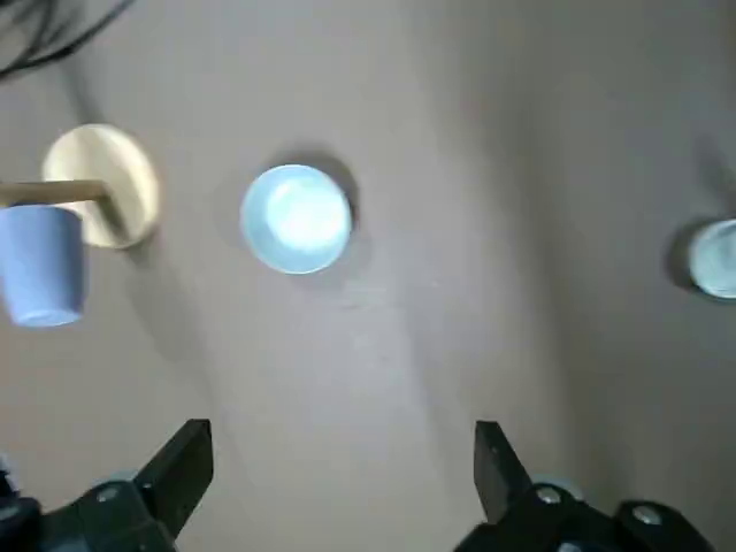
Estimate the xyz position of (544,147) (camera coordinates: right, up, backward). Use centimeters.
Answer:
(18.6, 14.4, -47.4)

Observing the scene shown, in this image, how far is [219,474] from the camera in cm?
63.9

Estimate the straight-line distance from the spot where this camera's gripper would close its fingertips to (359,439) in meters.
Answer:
0.47

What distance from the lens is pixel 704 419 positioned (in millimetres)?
525

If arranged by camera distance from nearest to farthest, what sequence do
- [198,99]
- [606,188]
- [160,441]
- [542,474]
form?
[606,188] → [198,99] → [542,474] → [160,441]

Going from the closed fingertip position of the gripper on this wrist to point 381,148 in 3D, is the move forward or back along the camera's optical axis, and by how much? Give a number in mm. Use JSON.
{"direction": "forward", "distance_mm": 340}

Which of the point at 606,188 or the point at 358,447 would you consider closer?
the point at 606,188

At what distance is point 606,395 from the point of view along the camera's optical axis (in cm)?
53.4

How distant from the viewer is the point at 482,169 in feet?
1.60

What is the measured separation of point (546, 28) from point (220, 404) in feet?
1.95

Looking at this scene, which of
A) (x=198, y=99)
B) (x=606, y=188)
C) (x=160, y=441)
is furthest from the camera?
(x=160, y=441)

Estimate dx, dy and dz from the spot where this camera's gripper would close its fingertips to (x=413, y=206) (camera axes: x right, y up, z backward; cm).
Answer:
(5.8, 13.7, -35.2)

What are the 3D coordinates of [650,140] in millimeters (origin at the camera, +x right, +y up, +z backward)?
(291, 147, -459)

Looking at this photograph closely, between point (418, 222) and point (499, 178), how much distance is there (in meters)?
0.10

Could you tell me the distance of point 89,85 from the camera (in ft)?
1.70

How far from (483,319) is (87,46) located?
55.7 cm

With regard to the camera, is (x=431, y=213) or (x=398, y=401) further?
(x=398, y=401)

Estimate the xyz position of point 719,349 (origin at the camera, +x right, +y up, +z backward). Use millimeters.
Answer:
(397, -76, -502)

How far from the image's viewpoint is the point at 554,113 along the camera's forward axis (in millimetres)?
465

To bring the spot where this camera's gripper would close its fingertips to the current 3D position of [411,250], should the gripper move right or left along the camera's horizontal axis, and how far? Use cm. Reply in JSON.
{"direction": "right", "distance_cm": 5.6}

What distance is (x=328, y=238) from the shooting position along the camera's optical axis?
519 millimetres

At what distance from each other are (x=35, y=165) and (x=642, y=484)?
0.86m

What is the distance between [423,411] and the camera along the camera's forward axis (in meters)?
0.57

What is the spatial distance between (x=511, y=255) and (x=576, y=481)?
0.31m

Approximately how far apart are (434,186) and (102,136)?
389mm

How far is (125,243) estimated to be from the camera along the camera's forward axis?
55.1 centimetres

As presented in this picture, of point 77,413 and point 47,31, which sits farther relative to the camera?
point 77,413
